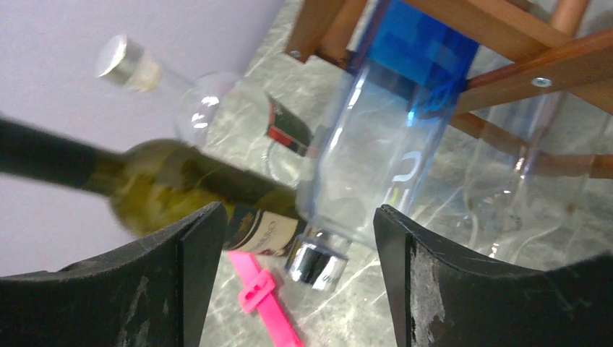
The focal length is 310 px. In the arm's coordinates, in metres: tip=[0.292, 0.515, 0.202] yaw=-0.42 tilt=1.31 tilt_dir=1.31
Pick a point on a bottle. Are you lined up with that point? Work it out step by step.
Bottle: pixel (160, 180)
Where the gripper would land if lowered straight down: (324, 221)
Gap right in the image ≈ -0.096 m
Gap up in the image ≈ 0.032 m
Image right, in the arm's axes = (cos(yaw), sin(yaw)) = (cos(-0.42), sin(-0.42)) = (0.913, -0.408)
Image up, in the arm's axes = (-sin(yaw), cos(yaw)) = (0.408, 0.913)
Move = gap right * image right + gap up * image up = -0.096 * (0.913, -0.408) + 0.032 * (0.408, 0.913) = (-0.075, 0.068) m
Goal = tip + move = (0.292, 0.515) + (-0.075, 0.068) = (0.217, 0.583) m
Distance to move = sqrt((-0.075)^2 + 0.068^2) = 0.101 m
Lined up (within 0.02 m)? 0.101 >= 0.02, so no
